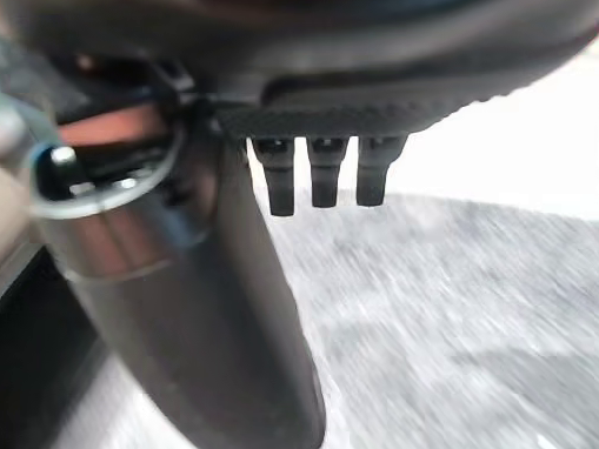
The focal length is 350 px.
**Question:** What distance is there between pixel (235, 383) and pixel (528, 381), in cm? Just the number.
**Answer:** 45.8

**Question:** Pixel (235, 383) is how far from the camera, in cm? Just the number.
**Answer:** 6.8

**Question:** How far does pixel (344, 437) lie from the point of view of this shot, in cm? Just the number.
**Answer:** 42.3

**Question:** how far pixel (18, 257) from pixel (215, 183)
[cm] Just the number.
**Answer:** 48.6

